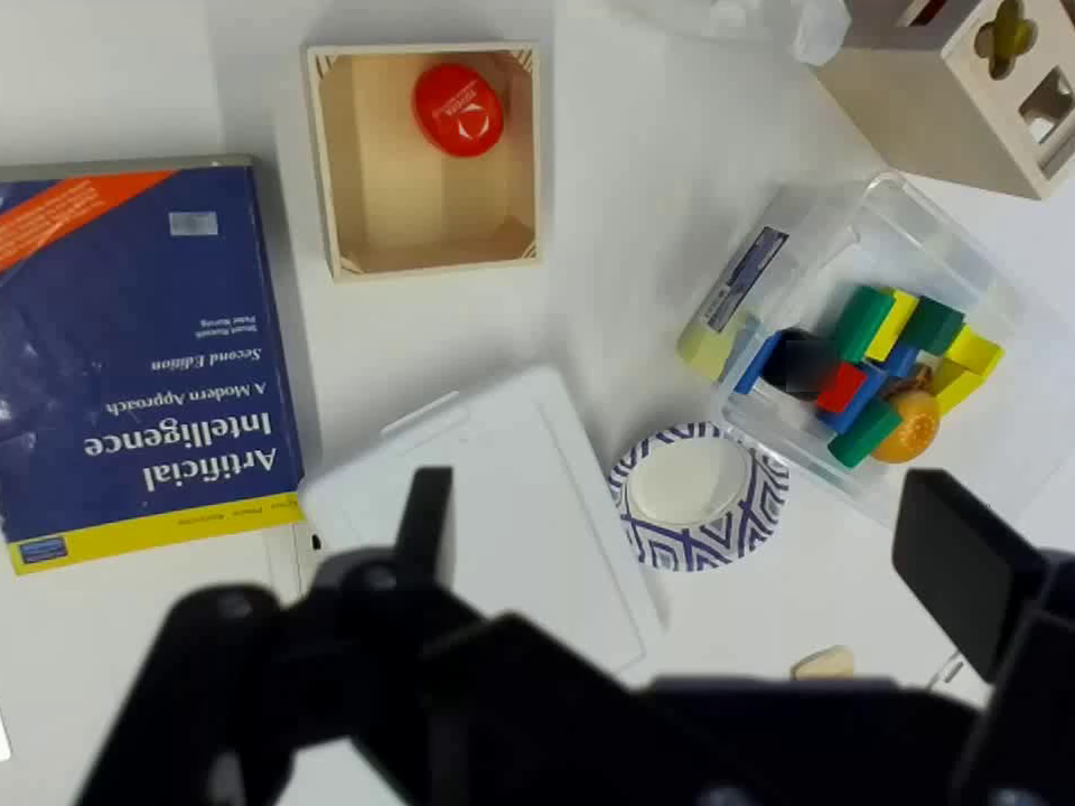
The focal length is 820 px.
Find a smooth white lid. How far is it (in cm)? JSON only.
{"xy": [513, 505], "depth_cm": 61.7}
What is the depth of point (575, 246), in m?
0.59
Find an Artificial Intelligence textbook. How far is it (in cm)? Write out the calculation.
Location: (104, 369)
Edges: (72, 164), (135, 550)
Apparent span = √((135 − 72)² + (550 − 164)²) = 391 px
True span ≈ 24.4 cm
Distance = focal length × true span ÷ apparent span = 820 × 24.4 ÷ 391 = 51.2 cm
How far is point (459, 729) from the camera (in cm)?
9.5
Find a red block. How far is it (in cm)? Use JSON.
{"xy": [841, 387], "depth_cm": 67.9}
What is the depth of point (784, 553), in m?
0.78
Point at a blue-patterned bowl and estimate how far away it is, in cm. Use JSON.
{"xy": [686, 483], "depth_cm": 70.2}
